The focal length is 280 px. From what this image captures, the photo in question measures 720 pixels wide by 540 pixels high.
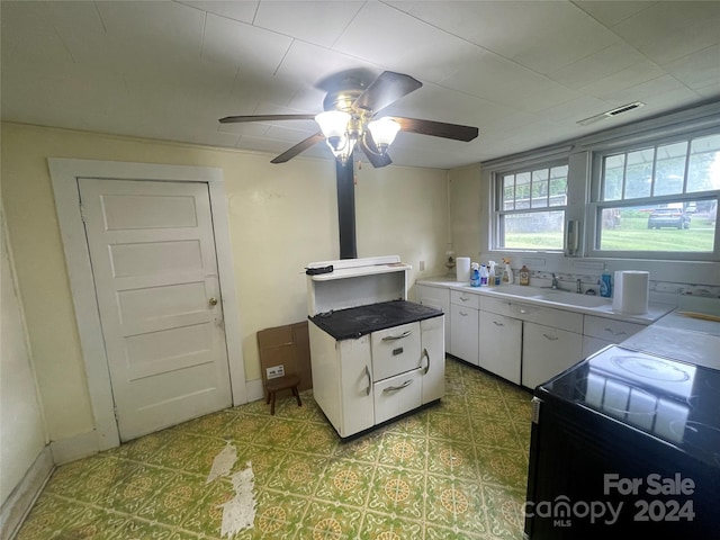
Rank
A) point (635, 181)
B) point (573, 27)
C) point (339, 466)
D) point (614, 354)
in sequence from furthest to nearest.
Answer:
point (635, 181) > point (339, 466) > point (614, 354) > point (573, 27)

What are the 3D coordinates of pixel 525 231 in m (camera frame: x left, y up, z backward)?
(-1.84, 0.43, -3.07)

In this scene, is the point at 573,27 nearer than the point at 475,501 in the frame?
Yes

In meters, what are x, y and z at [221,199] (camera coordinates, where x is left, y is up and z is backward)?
(1.15, 0.58, -2.29)

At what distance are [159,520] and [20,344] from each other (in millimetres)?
1376

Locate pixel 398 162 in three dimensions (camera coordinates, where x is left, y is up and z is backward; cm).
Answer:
(-43, 120, -308)

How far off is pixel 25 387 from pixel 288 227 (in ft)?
6.59

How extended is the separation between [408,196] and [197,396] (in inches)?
116

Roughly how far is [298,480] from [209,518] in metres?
0.48

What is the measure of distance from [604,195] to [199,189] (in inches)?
136

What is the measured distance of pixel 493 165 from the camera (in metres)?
3.10

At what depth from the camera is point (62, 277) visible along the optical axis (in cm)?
187

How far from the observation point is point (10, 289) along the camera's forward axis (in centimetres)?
169

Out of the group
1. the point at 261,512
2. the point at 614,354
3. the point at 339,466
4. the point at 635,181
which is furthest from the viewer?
the point at 635,181

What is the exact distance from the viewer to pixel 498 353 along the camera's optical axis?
262 centimetres

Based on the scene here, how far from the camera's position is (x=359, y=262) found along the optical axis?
97.1 inches

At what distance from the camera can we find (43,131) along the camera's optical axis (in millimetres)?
1762

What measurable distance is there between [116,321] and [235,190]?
132cm

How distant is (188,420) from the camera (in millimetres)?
2309

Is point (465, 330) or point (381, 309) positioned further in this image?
point (465, 330)

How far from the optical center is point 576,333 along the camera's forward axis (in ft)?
6.83

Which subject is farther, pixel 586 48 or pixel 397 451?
pixel 397 451

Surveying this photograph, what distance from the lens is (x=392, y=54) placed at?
3.84 ft
